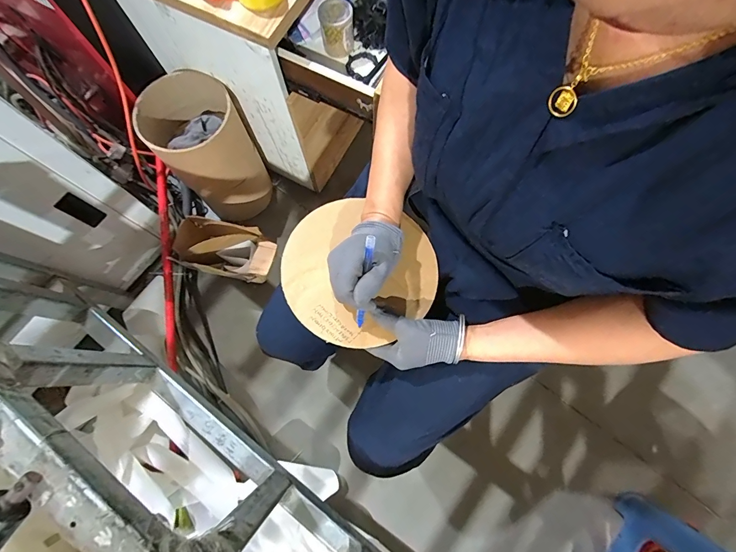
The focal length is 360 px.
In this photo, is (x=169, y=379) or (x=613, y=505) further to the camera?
(x=613, y=505)

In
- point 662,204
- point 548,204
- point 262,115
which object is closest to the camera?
point 662,204

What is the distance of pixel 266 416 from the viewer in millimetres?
946

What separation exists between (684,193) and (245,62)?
734mm

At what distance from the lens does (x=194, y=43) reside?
28.78 inches

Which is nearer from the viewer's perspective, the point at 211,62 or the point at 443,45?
the point at 443,45

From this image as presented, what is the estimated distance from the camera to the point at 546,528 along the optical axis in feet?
2.954

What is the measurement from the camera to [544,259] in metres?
0.288

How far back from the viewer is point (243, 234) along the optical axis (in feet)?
3.000

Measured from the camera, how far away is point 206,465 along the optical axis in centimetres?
85.0

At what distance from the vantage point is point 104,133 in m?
1.021

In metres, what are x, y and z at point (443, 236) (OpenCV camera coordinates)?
(0.095, -0.049, 0.453)

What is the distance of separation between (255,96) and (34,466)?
734 millimetres

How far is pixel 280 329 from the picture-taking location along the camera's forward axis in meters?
0.502

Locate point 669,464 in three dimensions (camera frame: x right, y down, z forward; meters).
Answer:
(0.763, 0.478, 0.914)

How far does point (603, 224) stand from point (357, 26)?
0.748 m

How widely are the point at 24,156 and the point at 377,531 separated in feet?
3.540

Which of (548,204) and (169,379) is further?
(169,379)

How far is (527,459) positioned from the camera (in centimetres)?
93.8

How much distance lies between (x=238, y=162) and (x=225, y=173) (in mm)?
52

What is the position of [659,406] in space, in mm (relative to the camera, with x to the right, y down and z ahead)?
(778, 349, 968)

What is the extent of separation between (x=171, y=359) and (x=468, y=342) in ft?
2.618

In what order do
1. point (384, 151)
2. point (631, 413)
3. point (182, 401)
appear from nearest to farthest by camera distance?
point (384, 151) → point (182, 401) → point (631, 413)
